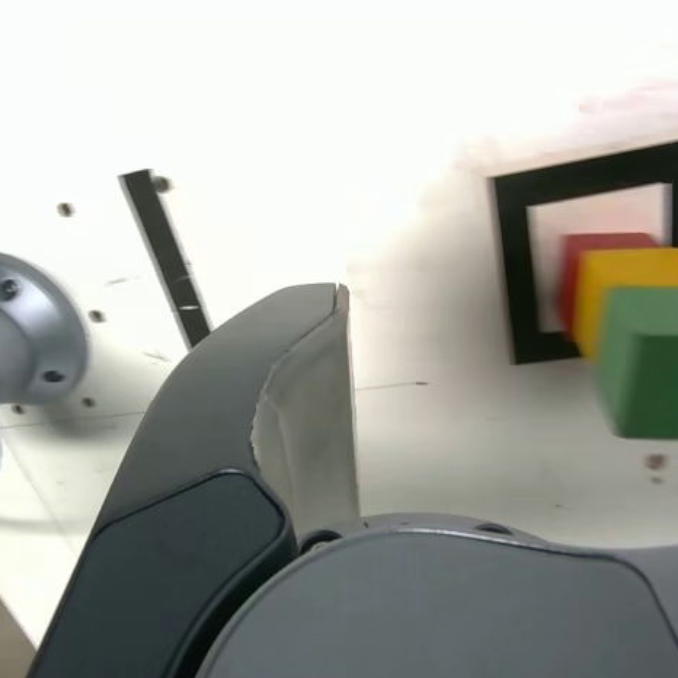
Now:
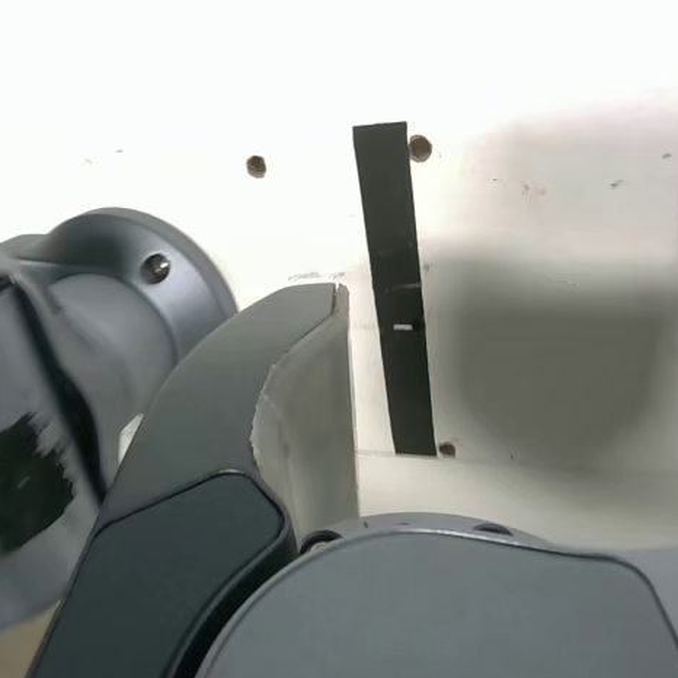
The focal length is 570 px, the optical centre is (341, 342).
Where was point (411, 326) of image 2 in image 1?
[193, 306]
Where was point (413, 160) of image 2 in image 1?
[160, 193]
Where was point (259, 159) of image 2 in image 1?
[66, 205]
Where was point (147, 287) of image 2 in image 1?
[3, 303]
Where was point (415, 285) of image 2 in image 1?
[185, 277]
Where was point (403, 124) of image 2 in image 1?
[147, 170]
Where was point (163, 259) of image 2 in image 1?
[13, 283]
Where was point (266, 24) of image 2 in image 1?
[49, 118]
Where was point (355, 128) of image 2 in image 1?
[119, 176]
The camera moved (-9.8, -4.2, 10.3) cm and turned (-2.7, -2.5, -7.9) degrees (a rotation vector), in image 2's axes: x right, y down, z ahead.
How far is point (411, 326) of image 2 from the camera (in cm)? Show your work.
In image 1: (193, 306)
Lens distortion: small
Without the rotation = (193, 306) rotated by (2.7, 2.5, 7.9) degrees = (227, 261)
Disparity in x = 227 - 411 = -184 px
Pixels from centre = 227 - 341 = -114 px
Depth = (focal length · move right - pixels from centre · move ahead) / disparity = (570 · (-9.8) - (-114) · 10.3) / (-184) = (-5586 - (-1174.2)) / (-184) = -4411.8 / (-184) = 24.0 cm
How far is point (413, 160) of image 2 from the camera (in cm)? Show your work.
In image 1: (160, 193)
Lens distortion: small
Without the rotation = (160, 193) rotated by (2.7, 2.5, 7.9) degrees = (209, 144)
Disparity in x = 209 - 413 = -204 px
Pixels from centre = 209 - 341 = -132 px
Depth = (focal length · move right - pixels from centre · move ahead) / disparity = (570 · (-9.8) - (-132) · 10.3) / (-204) = (-5586 - (-1359.6)) / (-204) = -4226.4 / (-204) = 20.7 cm
